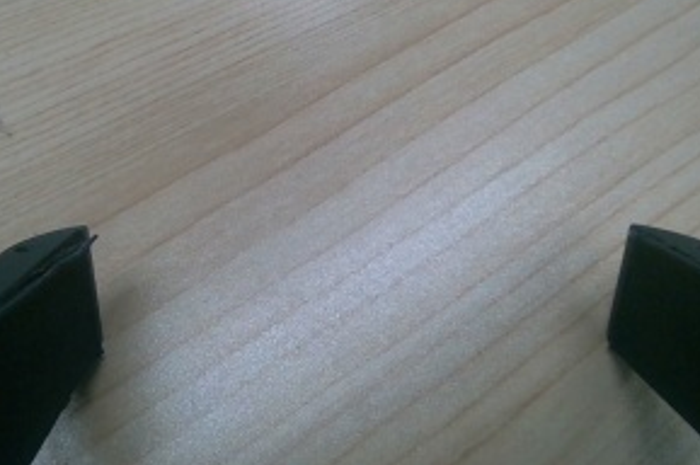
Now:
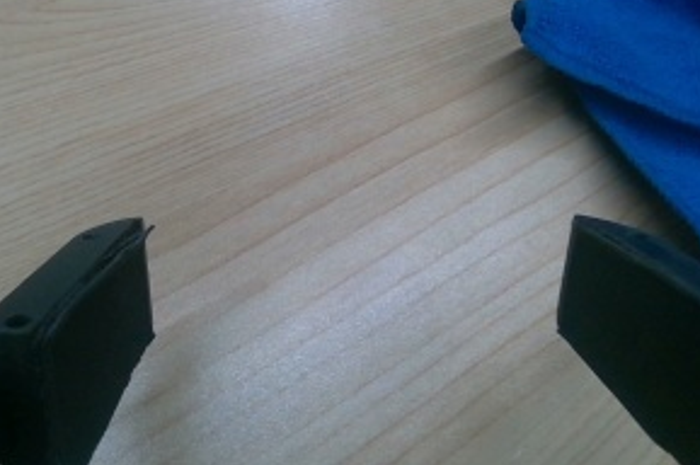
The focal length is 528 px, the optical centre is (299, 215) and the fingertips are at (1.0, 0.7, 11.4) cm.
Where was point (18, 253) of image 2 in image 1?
[59, 162]
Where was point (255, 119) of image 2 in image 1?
[309, 9]
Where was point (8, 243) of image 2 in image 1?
[48, 153]
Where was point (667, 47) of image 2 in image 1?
out of view
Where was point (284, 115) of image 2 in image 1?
[343, 1]
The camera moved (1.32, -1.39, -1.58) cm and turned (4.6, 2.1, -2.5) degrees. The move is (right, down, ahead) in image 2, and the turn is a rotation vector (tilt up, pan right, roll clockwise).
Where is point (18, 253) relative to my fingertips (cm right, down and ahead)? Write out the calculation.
Same point in image 1: (59, 162)
Lens distortion: small
Corrected for the turn = (59, 162) rotated by (-4.6, -2.1, 2.5) degrees = (38, 193)
Disparity in y = 193 − 253 = -60 px
Pixels from centre = 193 − 215 = -22 px
Depth = (focal length × move down − pixels from centre × move ahead) ÷ disparity = (528 × (-1.39) − (-22) × (-1.58)) ÷ (-60) = (-733.92 − 34.76) ÷ (-60) = -768.68 ÷ (-60) = 12.8 cm
Right of the camera = (x − centre x) × depth ÷ focal length = (18 − 299) × 12.8 ÷ 528 = -6.8 cm
Down from the camera = (y − centre y) × depth ÷ focal length = (253 − 215) × 12.8 ÷ 528 = 0.9 cm
Offset = (right, down, depth) − fingertips = (-6.8, 0.9, 12.8) − (1.0, 0.7, 11.4) = (-7.8, 0.2, 1.4) cm
Between the fingers? no
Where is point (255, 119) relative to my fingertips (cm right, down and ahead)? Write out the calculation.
Same point in image 1: (309, 9)
Lens distortion: small
Corrected for the turn = (309, 9) rotated by (-4.6, -2.1, 2.5) degrees = (297, 57)
Disparity in y = 57 − 119 = -62 px
Pixels from centre = 57 − 215 = -158 px
Depth = (focal length × move down − pixels from centre × move ahead) ÷ disparity = (528 × (-1.39) − (-158) × (-1.58)) ÷ (-62) = (-733.92 − 249.64) ÷ (-62) = -983.56 ÷ (-62) = 15.9 cm
Right of the camera = (x − centre x) × depth ÷ focal length = (255 − 299) × 15.9 ÷ 528 = -1.3 cm
Down from the camera = (y − centre y) × depth ÷ focal length = (119 − 215) × 15.9 ÷ 528 = -2.9 cm
Offset = (right, down, depth) − fingertips = (-1.3, -2.9, 15.9) − (1.0, 0.7, 11.4) = (-2.3, -3.6, 4.5) cm
Between the fingers? no
